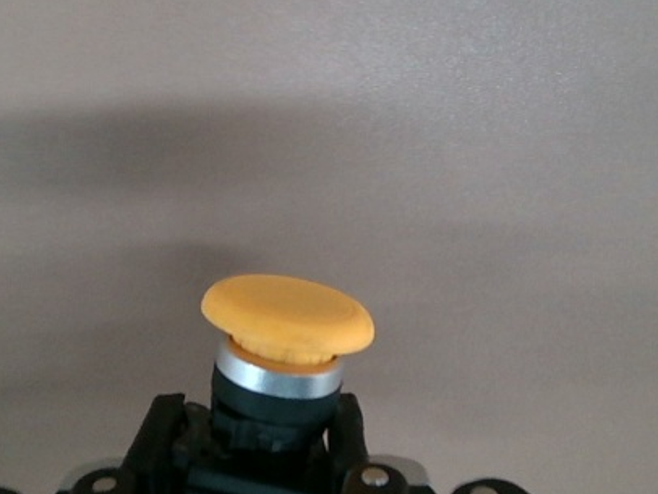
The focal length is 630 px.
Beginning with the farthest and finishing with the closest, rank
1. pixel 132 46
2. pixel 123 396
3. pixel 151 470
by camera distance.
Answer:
pixel 123 396 > pixel 132 46 > pixel 151 470

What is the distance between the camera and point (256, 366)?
0.427 feet

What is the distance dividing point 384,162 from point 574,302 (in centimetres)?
8.1

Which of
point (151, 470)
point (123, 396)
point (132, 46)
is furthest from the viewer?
point (123, 396)

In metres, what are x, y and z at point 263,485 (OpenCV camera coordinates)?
(-0.014, 0.049, 0.133)

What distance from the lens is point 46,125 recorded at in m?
0.195

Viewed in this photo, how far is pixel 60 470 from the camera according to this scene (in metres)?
0.224

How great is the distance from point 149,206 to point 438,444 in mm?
130

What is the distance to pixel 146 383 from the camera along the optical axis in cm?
21.8

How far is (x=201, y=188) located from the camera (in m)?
0.203

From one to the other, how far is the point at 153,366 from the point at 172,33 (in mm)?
112

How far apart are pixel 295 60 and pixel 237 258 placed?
0.067m

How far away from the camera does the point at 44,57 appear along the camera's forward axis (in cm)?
19.0

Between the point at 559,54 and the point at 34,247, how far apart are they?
7.19 inches

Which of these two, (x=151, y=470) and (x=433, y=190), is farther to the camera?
(x=433, y=190)

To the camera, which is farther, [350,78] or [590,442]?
[590,442]

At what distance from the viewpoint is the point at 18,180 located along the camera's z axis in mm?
199

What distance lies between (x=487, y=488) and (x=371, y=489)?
2.0cm

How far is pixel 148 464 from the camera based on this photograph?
0.128 metres

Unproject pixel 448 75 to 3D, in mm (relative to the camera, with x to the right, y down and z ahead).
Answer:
(38, -55, 199)

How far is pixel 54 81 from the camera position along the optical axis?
192 millimetres

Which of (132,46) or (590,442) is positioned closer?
(132,46)

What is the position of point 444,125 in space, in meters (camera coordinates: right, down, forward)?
(0.037, -0.039, 0.202)
